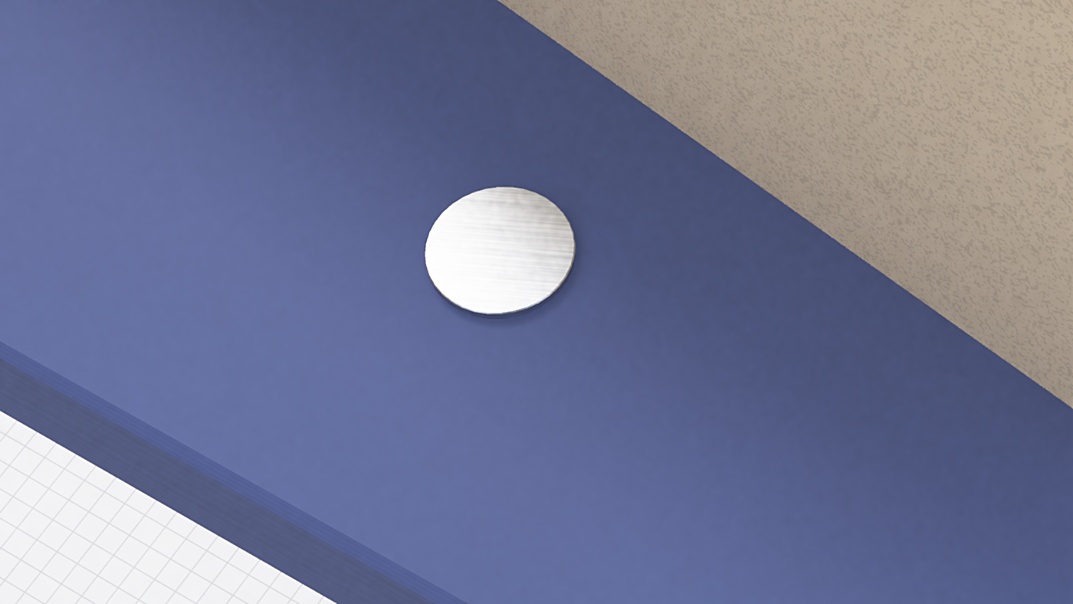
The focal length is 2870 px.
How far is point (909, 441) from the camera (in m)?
0.465
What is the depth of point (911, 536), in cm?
45.6
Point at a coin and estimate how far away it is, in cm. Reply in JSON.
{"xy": [500, 252], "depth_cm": 48.9}
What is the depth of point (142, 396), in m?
0.483
